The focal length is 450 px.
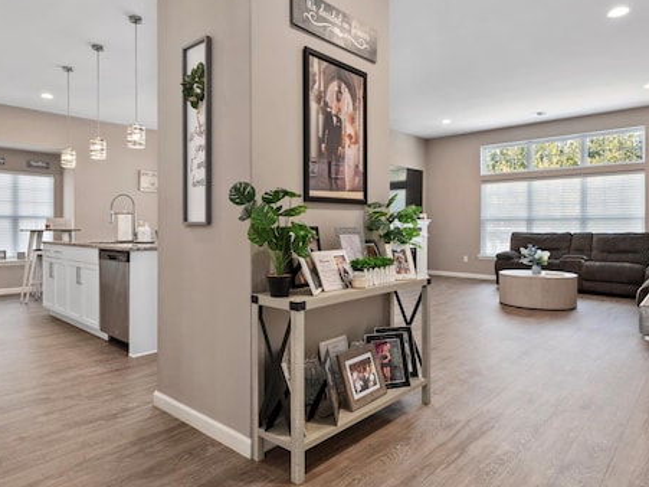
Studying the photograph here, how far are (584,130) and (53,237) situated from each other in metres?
8.89

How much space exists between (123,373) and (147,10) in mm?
3037

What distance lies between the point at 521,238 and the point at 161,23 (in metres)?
7.19

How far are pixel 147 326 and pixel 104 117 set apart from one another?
17.1 feet

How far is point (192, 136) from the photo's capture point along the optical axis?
234cm

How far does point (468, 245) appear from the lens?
30.3 ft

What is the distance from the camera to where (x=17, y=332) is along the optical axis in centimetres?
437

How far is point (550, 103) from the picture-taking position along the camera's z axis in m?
6.91

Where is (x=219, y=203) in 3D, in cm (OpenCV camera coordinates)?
(-52, -20, 218)

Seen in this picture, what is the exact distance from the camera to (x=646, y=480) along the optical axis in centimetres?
193

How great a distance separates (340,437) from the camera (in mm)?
2287

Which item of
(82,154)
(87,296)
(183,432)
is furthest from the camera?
(82,154)

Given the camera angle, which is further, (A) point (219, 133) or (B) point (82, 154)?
(B) point (82, 154)

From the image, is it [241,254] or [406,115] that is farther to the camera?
[406,115]

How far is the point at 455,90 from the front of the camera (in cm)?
625

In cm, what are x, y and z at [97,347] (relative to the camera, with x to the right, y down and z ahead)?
(-199, 91, 385)

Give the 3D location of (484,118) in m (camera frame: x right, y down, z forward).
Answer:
(2.81, -2.21, 7.93)

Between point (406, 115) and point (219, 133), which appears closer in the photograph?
point (219, 133)

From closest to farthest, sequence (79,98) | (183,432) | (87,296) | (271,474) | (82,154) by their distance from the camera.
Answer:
(271,474)
(183,432)
(87,296)
(79,98)
(82,154)

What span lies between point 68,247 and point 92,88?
251 cm

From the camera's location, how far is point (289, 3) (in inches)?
84.7

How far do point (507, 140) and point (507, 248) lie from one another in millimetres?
2071

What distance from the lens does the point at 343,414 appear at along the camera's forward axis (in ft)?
6.98
